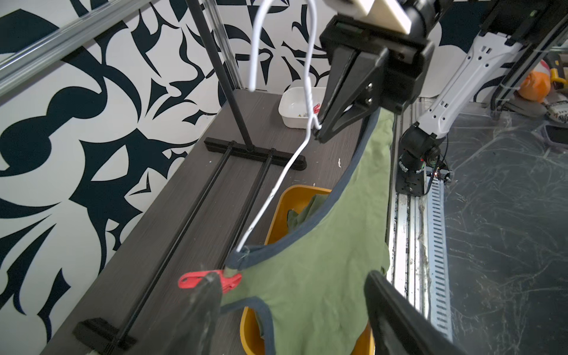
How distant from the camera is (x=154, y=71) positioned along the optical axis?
2.001 ft

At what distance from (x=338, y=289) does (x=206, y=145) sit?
621mm

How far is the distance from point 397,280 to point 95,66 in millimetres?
858

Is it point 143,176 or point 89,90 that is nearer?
point 89,90

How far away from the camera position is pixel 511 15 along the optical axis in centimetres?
33.4

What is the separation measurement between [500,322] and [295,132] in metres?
0.676

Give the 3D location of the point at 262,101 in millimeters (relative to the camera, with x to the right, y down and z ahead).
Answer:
(-117, -284, 873)

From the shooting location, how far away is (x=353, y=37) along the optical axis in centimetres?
17.9

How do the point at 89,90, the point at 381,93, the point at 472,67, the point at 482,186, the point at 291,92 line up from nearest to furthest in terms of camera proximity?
the point at 381,93 → the point at 472,67 → the point at 89,90 → the point at 482,186 → the point at 291,92

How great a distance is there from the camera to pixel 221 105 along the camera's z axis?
2.975 ft

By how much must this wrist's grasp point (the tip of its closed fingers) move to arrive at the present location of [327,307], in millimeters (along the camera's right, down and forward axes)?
(60, 153, 221)

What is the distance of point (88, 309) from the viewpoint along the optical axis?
1.652ft

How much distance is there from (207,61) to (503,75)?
3.356ft

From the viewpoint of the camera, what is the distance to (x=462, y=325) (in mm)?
398

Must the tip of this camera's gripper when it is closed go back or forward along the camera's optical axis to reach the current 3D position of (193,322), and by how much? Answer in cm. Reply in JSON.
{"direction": "back", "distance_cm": 2.1}

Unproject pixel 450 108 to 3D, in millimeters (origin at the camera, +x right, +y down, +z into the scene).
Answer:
(354, -128, 436)

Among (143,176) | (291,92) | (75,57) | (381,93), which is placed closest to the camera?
(381,93)

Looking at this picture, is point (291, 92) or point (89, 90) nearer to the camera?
point (89, 90)

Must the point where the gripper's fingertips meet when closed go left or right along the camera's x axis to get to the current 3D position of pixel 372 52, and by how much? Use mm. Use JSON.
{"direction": "right", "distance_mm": 70}

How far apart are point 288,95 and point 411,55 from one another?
67.6 centimetres

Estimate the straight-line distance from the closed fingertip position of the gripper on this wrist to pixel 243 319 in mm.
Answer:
382

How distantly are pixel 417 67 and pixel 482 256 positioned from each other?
20.36 inches

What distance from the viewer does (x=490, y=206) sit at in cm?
51.3

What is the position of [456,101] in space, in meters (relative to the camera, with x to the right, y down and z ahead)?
(0.358, -0.139, 0.425)

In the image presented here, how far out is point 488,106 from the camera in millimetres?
690

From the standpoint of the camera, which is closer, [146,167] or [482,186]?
[482,186]

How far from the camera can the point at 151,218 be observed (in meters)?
0.625
